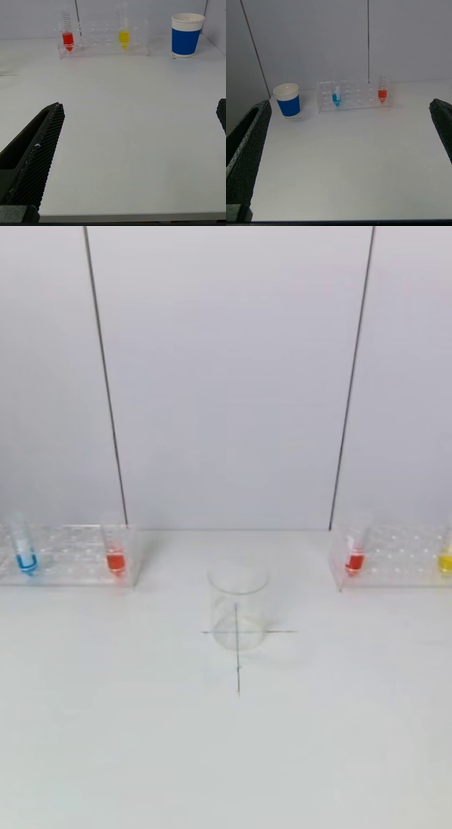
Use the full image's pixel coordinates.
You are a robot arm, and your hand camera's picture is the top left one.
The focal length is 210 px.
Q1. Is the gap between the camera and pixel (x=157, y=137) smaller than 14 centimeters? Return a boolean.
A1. false

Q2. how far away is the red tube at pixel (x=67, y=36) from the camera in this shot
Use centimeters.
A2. 53.3 centimeters

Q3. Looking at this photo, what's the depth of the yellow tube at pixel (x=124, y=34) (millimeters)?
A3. 523 millimeters

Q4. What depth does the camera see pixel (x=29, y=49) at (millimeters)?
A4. 622 millimeters

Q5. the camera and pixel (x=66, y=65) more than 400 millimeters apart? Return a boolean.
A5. true

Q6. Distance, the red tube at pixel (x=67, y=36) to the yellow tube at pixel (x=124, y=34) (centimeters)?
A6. 14.6 centimeters

